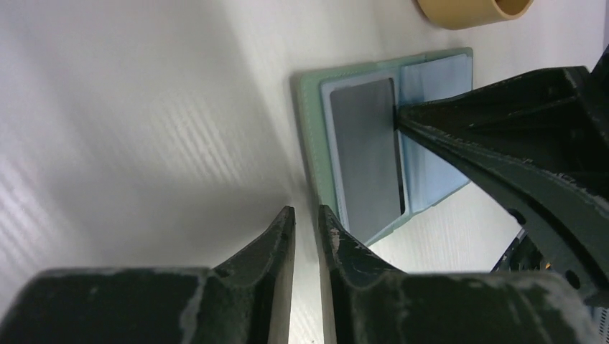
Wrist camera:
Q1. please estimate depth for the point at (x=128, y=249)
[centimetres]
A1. 11.1 centimetres.

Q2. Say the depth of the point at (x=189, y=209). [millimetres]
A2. 123 millimetres.

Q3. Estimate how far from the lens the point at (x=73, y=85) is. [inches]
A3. 3.7 inches.

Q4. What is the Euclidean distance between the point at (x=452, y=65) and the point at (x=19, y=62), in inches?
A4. 8.4 inches.

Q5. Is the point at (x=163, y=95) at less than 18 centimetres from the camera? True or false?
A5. True.

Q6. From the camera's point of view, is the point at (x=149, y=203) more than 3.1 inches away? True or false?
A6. True.

